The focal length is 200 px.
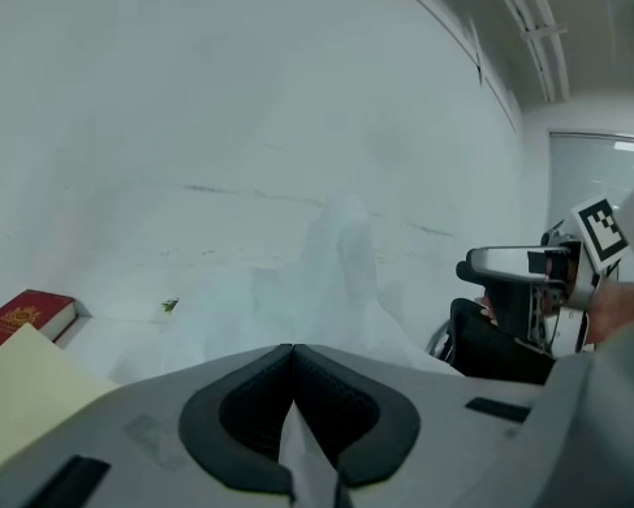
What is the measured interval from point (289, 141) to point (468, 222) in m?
0.942

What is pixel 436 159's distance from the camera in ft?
2.132

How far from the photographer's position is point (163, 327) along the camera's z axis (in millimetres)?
345

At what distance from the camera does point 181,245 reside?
1.107 ft

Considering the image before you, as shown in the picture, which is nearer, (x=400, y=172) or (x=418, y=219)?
(x=400, y=172)

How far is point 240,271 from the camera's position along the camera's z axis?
40.7cm

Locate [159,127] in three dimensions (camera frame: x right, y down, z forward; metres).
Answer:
(-0.292, -0.245, 0.259)

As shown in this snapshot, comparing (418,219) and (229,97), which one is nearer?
(229,97)

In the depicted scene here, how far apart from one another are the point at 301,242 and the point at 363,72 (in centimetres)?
51.7

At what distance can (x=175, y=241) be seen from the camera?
1.080 ft

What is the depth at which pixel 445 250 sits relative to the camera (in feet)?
2.620

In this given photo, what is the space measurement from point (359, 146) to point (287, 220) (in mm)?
282

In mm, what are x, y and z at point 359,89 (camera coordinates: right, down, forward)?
(131, -445, 441)

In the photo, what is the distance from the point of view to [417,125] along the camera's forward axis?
569 millimetres

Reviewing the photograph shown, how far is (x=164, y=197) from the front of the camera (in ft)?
0.983

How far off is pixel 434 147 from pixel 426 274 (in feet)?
1.576

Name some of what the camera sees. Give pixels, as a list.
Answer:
- sheet (323,287)

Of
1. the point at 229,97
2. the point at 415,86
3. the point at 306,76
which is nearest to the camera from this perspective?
the point at 229,97
